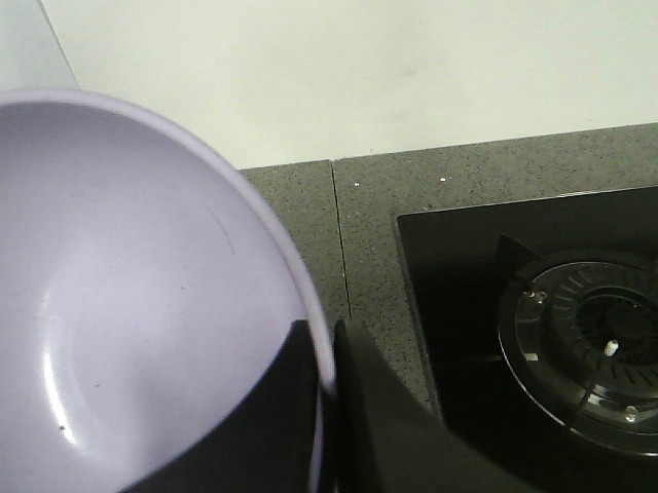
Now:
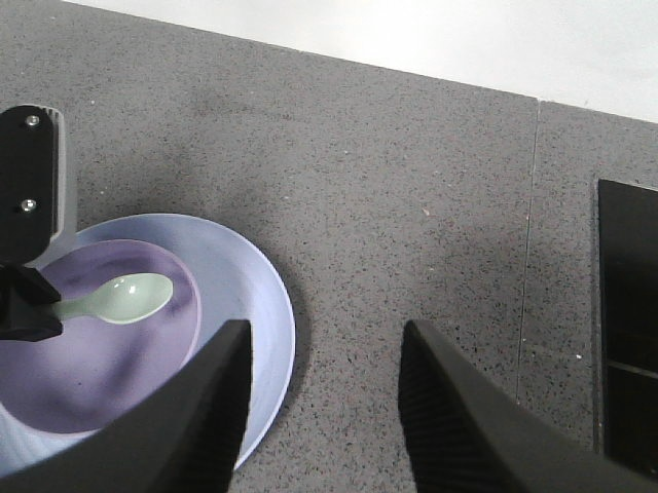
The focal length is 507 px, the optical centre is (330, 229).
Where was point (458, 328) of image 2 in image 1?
hidden
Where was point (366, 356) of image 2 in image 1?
hidden
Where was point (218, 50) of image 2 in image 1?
hidden
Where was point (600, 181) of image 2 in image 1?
[399, 217]
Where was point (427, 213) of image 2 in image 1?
hidden
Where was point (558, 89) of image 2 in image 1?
[343, 147]
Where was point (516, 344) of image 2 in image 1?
hidden
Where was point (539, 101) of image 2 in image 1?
[332, 161]
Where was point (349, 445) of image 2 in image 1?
out of view
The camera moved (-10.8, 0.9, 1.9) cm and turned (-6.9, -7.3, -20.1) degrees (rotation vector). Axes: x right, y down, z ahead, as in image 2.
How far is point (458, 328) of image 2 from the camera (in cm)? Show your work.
Match in image 1: hidden, so can't triangulate
Estimated depth ≈ 39.1 cm
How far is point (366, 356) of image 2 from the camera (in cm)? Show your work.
Match in image 1: hidden, so can't triangulate
Estimated depth ≈ 37.5 cm
